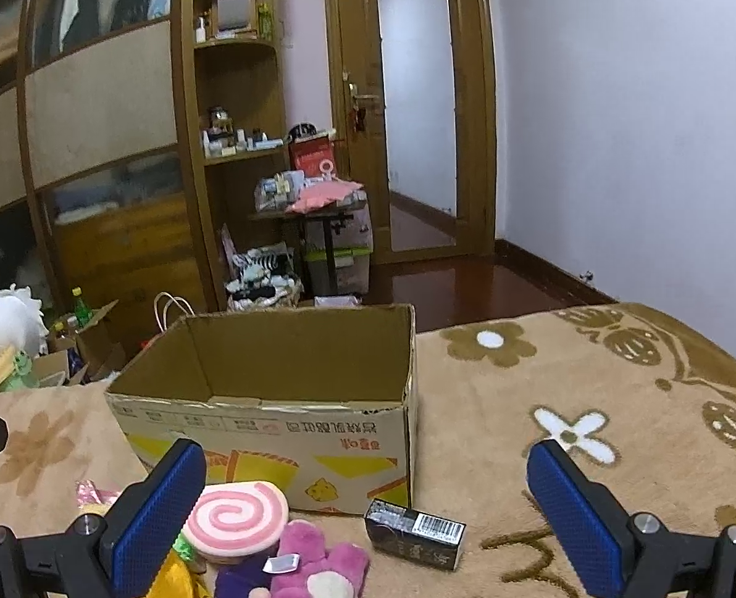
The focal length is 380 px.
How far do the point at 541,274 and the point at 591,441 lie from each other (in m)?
1.743

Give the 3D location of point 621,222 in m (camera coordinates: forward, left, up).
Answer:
(1.277, -1.021, 0.333)

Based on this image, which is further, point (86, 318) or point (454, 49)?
point (454, 49)

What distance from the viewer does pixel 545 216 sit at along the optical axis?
1.766 metres

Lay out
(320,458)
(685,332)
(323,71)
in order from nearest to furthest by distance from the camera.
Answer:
(320,458) < (685,332) < (323,71)

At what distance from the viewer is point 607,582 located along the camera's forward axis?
49mm

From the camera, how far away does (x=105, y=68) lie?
0.914 m

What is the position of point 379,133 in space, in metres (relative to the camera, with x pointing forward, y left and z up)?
(1.821, -0.058, 0.848)

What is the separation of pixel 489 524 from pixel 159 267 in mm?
1435

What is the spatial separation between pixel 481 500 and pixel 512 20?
2252 mm

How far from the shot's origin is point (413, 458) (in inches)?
10.43

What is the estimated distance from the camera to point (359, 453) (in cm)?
22.7

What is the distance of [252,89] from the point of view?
131.0cm

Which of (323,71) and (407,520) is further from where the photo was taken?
(323,71)

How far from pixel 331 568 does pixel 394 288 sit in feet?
5.555

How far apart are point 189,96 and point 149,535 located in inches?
52.55

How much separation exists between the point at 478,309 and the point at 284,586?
5.067ft

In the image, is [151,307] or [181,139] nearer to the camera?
[181,139]

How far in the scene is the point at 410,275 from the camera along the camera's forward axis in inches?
78.90

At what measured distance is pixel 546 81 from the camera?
1.493m

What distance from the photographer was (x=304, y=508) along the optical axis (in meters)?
0.262

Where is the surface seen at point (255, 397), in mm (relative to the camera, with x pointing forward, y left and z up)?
(399, 125, -107)

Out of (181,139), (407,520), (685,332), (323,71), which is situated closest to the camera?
(407,520)
